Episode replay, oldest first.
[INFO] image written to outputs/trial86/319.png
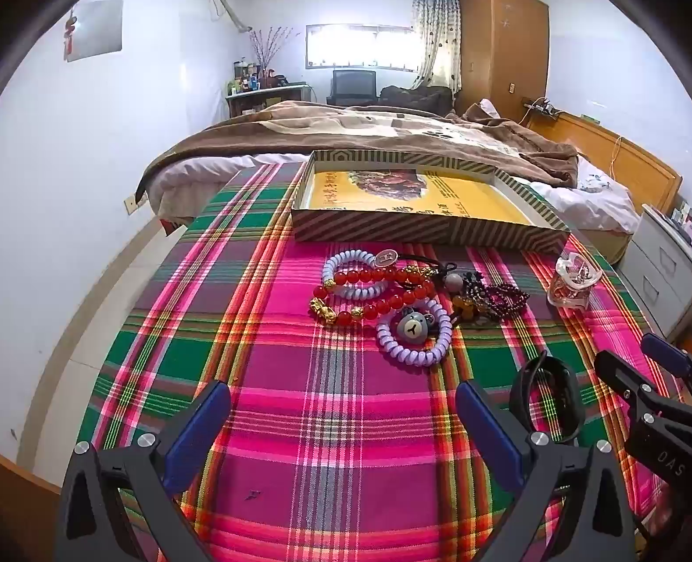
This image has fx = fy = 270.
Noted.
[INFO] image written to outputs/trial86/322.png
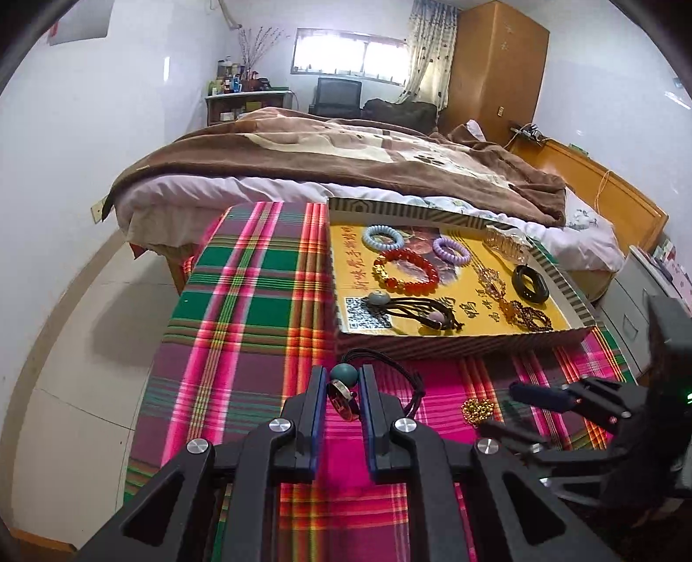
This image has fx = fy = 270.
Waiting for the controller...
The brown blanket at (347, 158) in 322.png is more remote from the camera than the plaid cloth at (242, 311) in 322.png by 578 millimetres.
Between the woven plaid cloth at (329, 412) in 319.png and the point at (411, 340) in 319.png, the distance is 70 millimetres.
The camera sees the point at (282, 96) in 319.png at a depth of 2098 millimetres.
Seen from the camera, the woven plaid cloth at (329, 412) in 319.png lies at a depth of 134 millimetres.
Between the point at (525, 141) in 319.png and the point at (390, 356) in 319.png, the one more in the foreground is the point at (390, 356) in 319.png.
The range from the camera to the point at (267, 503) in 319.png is 93 millimetres.
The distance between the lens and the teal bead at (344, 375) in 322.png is 118 millimetres.
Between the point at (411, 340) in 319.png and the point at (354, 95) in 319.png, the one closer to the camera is the point at (411, 340) in 319.png.
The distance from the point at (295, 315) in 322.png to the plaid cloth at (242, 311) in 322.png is 47 millimetres.
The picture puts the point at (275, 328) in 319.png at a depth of 177 millimetres.
